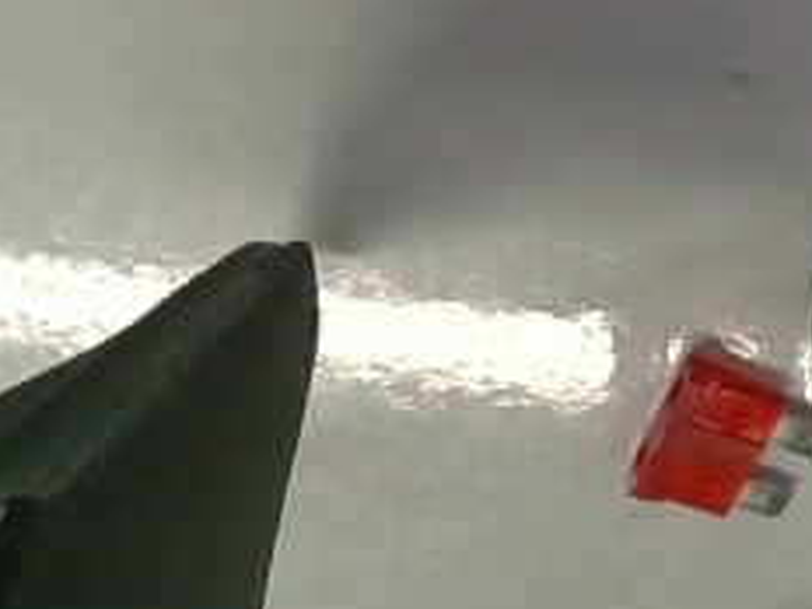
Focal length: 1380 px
Edge to edge, how wide is the loose red fuse near 722,435? Answer: Just about 18 mm.
Could you estimate how far the loose red fuse near 722,435 is from the camera? Answer: Roughly 160 mm.
